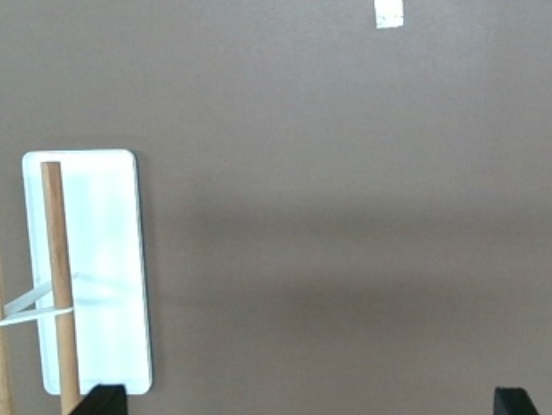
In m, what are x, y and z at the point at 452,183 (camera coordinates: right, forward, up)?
(0.163, 0.561, 0.022)

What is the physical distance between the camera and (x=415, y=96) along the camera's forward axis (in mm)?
551

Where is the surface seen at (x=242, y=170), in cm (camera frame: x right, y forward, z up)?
(-3.0, 59.0, 3.5)

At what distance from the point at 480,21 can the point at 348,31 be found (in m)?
0.120

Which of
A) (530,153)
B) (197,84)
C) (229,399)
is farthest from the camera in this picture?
(229,399)

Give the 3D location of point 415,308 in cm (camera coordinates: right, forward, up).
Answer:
(13.4, 58.9, -9.6)

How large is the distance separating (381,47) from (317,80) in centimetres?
6.6

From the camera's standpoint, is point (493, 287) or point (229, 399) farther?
point (229, 399)

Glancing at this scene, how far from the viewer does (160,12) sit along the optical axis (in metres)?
0.573

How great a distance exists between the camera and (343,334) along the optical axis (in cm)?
60.5

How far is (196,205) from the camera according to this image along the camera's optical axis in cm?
60.3

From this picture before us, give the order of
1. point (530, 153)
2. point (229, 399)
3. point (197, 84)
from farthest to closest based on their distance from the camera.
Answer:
point (229, 399) > point (197, 84) > point (530, 153)

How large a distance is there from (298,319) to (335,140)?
17.7 cm

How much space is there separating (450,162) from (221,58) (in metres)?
0.232

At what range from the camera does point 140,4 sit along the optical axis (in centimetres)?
57.5

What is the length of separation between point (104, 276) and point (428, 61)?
1.208ft

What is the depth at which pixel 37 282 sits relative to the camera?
2.099 feet

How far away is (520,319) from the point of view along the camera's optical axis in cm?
57.5

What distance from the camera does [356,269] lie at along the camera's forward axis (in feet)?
1.940

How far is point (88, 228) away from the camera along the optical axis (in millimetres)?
619

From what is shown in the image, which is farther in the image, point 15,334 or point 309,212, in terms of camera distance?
point 15,334

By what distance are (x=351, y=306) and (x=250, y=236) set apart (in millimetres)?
118

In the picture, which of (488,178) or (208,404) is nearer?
(488,178)
